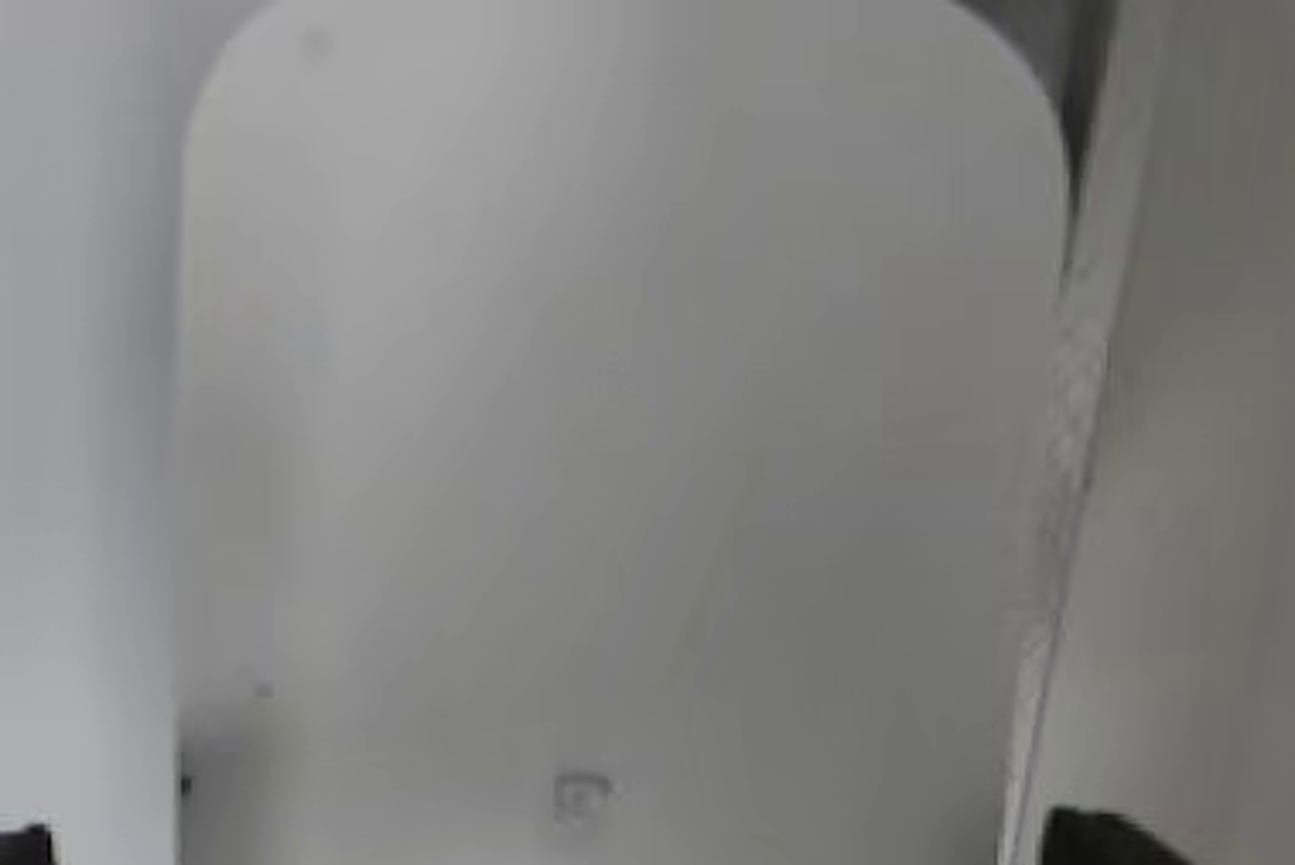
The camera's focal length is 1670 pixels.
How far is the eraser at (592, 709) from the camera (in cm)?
12.1
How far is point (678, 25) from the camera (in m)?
0.11
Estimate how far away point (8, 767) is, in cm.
16.4
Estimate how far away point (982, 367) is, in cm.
11.2
